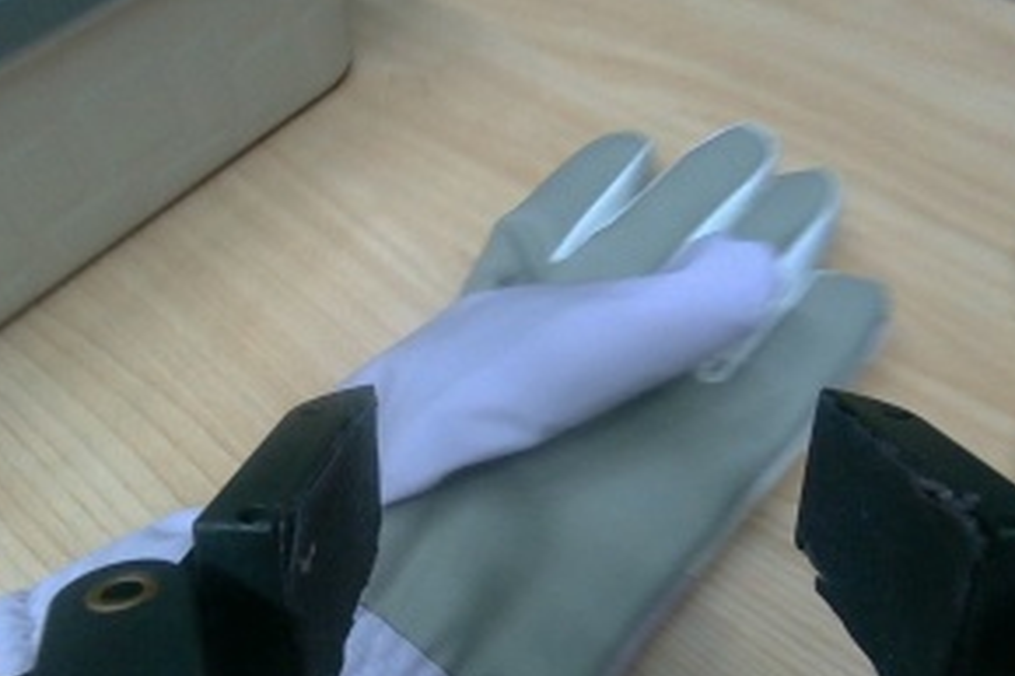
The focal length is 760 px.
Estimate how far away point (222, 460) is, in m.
0.22
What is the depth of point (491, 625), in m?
0.16
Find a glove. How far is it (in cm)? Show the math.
Position in the image: (547, 548)
Endpoints: (366, 372), (665, 604)
Apparent size = √((665 − 366)² + (604 − 372)²) = 378 px
Actual size ≈ 9.2 cm
Distance = focal length × actual size / apparent size = 760 × 9.2 / 378 = 18.5 cm
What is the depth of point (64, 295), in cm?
25.3
